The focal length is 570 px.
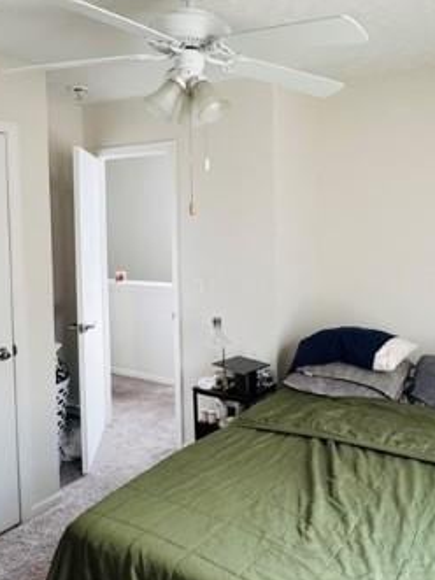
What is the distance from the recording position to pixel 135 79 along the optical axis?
3.33 meters

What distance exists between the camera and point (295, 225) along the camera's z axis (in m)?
3.50

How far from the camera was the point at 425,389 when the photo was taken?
2.88 meters

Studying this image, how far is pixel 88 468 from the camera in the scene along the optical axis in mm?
3834

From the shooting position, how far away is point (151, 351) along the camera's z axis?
5807mm

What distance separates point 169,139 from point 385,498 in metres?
2.71

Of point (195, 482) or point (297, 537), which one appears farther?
point (195, 482)

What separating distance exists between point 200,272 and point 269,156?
2.96ft

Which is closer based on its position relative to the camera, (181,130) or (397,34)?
(397,34)

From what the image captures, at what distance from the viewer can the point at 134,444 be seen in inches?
170

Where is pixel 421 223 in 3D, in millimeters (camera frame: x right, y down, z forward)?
(1206, -403, 3259)

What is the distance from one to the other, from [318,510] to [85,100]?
3216mm

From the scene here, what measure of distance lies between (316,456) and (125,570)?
0.89m

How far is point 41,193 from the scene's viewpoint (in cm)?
320

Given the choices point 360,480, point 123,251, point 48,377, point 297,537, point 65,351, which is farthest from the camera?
point 123,251

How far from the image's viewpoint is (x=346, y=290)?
3.60 meters

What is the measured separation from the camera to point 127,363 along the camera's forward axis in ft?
19.8

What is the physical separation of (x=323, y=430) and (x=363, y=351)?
0.70 meters

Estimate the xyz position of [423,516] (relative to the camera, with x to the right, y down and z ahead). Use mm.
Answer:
(680, 726, 1905)

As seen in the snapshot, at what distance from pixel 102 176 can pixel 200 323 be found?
1315mm

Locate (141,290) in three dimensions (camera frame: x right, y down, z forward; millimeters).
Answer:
(-743, -34, 5846)

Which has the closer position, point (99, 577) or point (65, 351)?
point (99, 577)

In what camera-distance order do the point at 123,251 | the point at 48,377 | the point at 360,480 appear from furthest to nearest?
1. the point at 123,251
2. the point at 48,377
3. the point at 360,480
